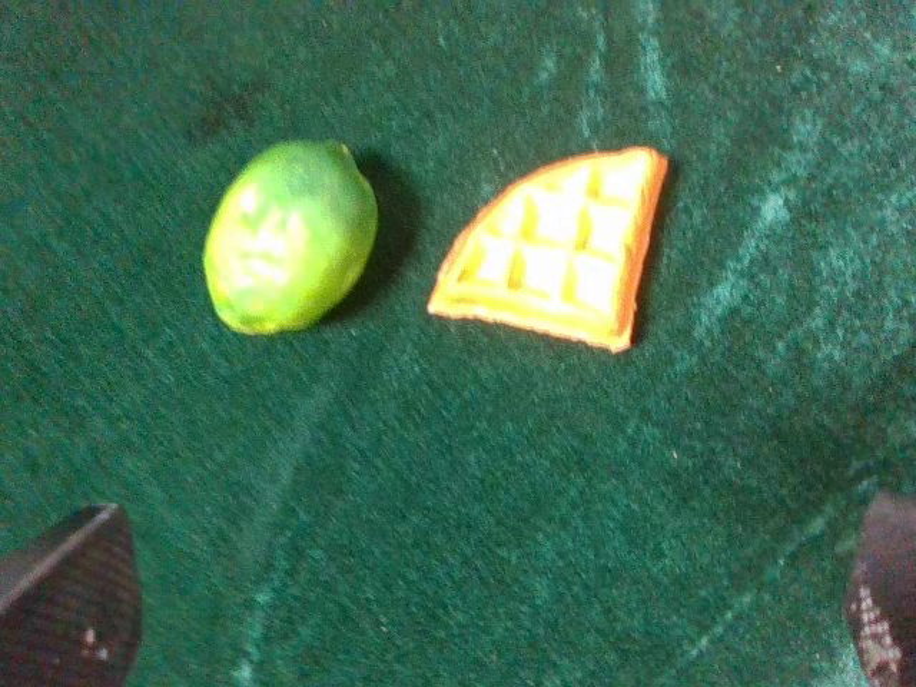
For the lime at (291, 236), is its width over 10cm? Return a boolean.
false
How far back from the lens is the lime at (291, 236) in centimetres? A rough figure will do.
Estimated at 34cm.
